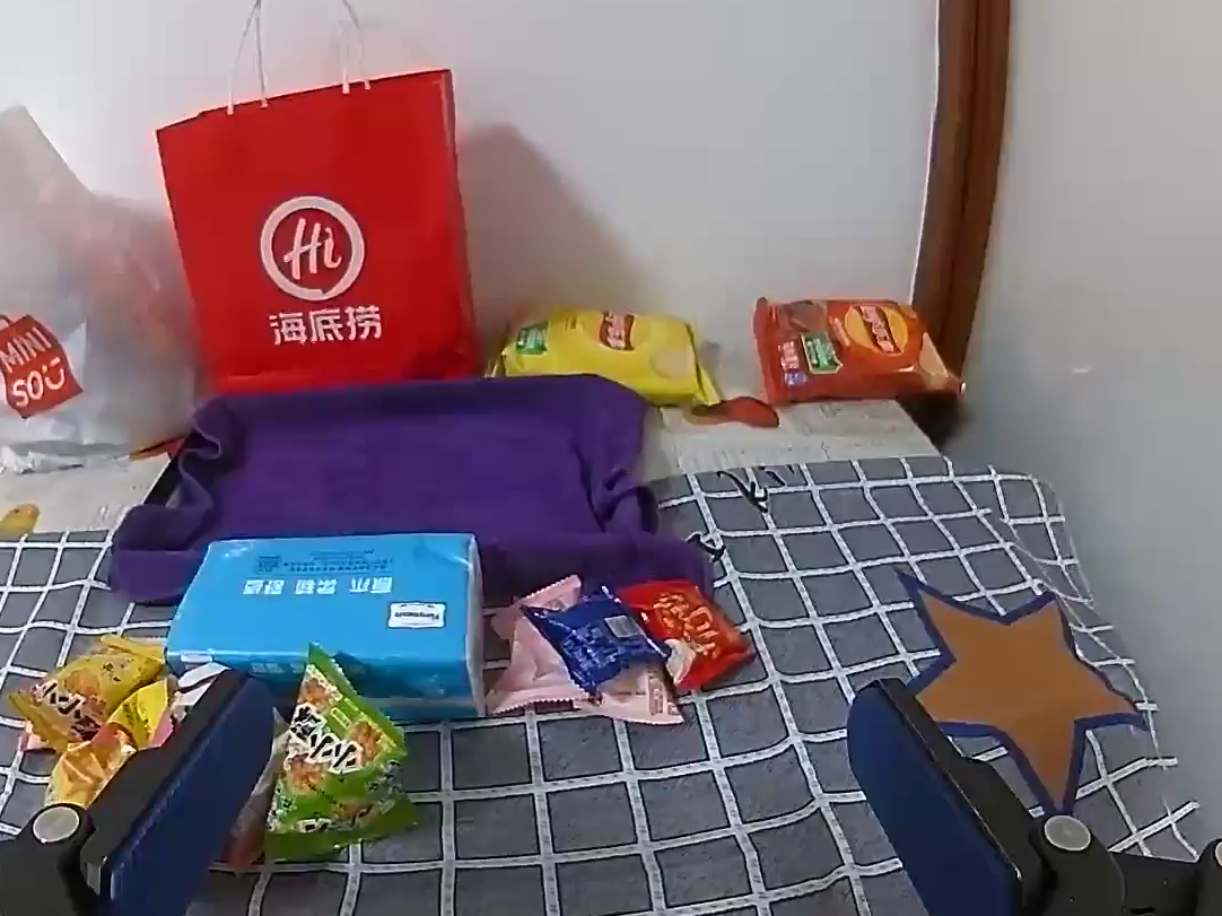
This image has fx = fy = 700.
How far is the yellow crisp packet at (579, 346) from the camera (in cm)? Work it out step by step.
Physical size ≈ 16.3 cm
Edges: (512, 334), (703, 368)
Size in pixels = √((703 - 512)² + (368 - 334)²) = 194 px
Distance from the camera = focal length × physical size / size in pixels = 700 × 16.3 / 194 = 58.8 cm
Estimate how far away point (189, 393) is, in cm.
55.2
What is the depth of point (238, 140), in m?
0.42
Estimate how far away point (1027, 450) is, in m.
0.54
